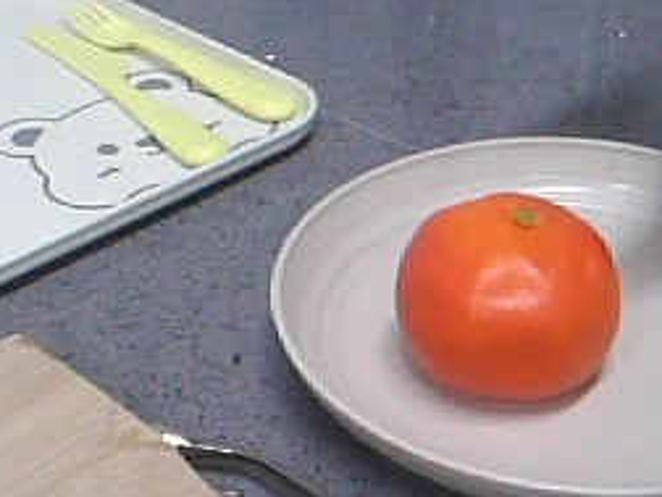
Quick one: is the orange at (505, 277) under 3 centimeters wide? (Y/N)
Answer:
N
Say the depth of the yellow knife at (190, 143). Use centimeters. A rough figure will do.
Answer:
55
